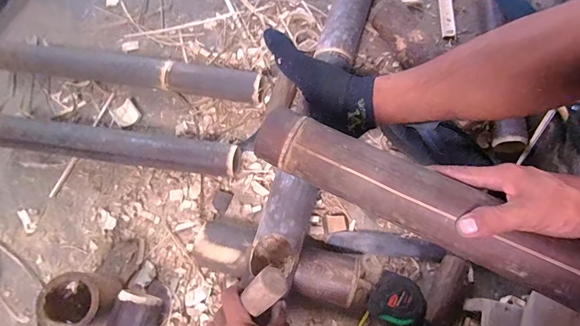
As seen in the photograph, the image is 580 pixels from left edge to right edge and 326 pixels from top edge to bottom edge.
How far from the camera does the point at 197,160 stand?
2.072ft

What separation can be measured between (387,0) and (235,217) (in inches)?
21.61

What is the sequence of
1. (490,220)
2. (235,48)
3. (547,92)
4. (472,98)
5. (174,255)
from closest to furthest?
(490,220), (547,92), (472,98), (174,255), (235,48)

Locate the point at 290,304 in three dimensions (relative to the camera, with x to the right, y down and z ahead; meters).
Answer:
(0.000, 0.239, 0.581)

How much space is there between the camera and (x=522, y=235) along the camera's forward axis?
0.31 m

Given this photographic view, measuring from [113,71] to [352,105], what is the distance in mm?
535

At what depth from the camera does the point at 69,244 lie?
2.153 ft

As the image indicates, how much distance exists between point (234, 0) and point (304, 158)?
627 millimetres

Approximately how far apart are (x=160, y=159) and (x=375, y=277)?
0.44 m

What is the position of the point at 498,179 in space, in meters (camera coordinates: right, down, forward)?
(0.203, 0.016, 0.336)

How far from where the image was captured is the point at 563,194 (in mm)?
297

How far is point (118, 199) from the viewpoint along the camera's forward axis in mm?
673

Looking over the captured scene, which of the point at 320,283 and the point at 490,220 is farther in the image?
the point at 320,283

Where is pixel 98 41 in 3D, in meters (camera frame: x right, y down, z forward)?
(-0.452, -0.286, 0.827)

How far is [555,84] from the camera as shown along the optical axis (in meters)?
0.38

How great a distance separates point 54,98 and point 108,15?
0.786 feet

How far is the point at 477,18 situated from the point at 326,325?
710 mm

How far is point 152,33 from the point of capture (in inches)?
32.39

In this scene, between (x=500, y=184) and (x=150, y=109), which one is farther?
(x=150, y=109)

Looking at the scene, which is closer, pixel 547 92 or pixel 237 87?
pixel 547 92

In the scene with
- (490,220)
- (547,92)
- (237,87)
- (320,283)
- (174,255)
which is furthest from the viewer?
(237,87)

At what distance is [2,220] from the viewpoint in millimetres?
678

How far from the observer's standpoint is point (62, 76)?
788 mm
